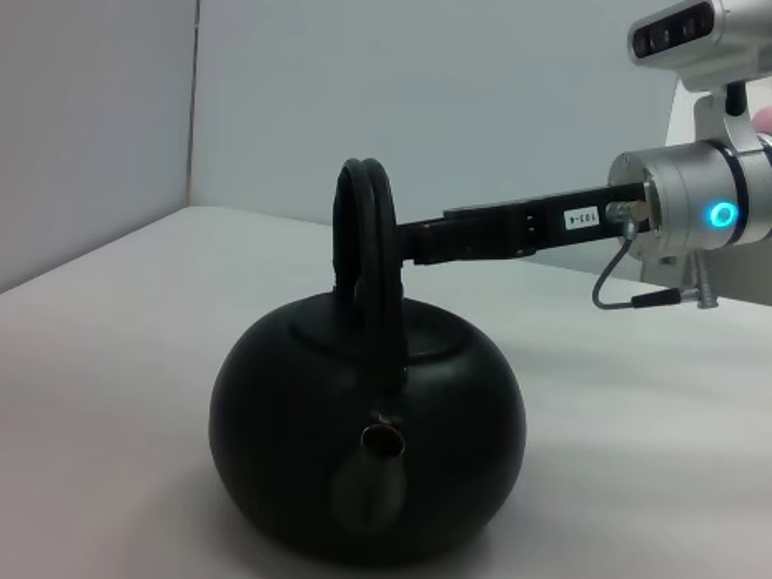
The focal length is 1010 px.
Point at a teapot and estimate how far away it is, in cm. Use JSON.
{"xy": [361, 423], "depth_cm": 36.0}
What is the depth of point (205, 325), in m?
0.626
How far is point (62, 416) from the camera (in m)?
0.500
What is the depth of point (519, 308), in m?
0.709
